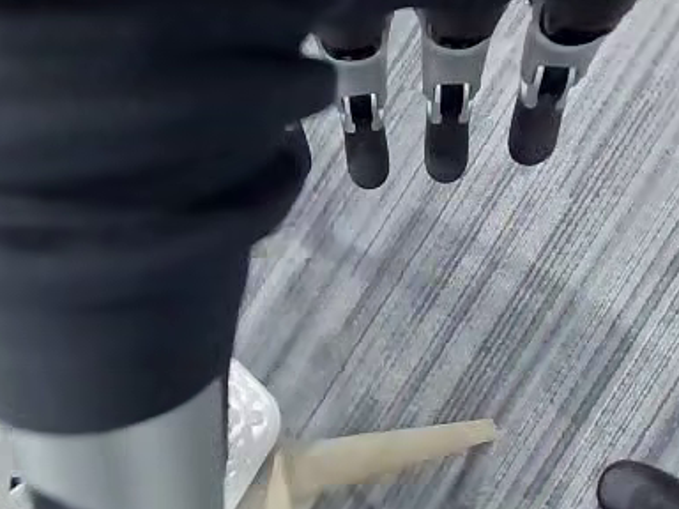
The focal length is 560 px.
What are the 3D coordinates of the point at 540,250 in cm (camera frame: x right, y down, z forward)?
(19.9, -0.4, 54.9)

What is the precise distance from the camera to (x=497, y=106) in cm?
59.7

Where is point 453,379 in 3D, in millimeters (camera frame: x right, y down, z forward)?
(114, 124, 552)

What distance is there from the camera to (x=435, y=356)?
22.18 inches

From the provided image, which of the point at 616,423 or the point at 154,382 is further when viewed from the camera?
the point at 616,423

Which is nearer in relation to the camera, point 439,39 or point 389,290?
point 439,39

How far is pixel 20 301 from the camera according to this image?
61mm

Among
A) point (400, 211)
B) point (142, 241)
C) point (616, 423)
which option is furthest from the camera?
point (400, 211)

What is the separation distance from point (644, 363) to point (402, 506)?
26.6 cm

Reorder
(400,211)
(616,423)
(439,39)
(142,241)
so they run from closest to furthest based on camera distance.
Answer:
1. (142,241)
2. (439,39)
3. (616,423)
4. (400,211)

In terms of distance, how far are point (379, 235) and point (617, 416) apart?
29.0 cm

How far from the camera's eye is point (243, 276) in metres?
0.077

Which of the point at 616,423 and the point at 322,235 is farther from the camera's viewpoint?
the point at 322,235

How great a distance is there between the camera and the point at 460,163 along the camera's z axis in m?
0.193

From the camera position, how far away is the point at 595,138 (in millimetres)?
555

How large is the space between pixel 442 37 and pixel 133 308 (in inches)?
4.13

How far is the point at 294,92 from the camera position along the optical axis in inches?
2.52

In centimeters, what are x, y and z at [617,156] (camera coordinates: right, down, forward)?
(27.4, -9.6, 54.3)

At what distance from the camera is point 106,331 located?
0.067 m

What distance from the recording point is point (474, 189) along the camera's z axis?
586 mm

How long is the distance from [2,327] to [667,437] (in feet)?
1.820

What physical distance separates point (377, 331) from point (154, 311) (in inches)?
20.98

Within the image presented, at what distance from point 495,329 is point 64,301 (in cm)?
52.4
